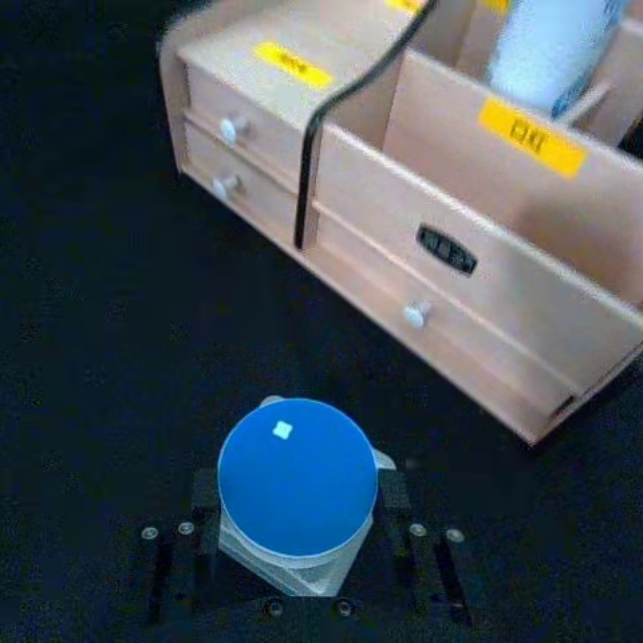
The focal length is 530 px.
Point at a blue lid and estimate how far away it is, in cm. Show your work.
Pixel: (296, 462)
Edges: (219, 478), (377, 478)
Span in the image = 377 - 219 = 158 px
Real span ≈ 4.6 cm
Distance from the camera = focal length * real span / span in the image = 530 * 4.6 / 158 = 15.4 cm
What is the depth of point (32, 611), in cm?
20.9
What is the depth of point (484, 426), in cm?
25.8
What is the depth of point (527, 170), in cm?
24.3
